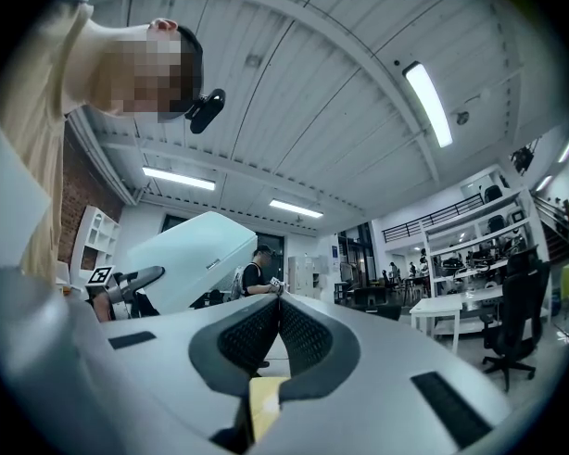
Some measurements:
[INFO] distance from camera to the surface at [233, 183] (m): 2.62
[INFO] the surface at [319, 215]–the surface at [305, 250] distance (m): 2.08
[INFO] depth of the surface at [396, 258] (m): 5.32
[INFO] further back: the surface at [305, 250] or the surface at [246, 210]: surface at [305, 250]
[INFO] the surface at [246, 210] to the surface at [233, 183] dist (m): 1.21
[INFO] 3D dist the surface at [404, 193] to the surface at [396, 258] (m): 4.07
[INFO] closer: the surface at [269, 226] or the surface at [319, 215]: surface at [319, 215]
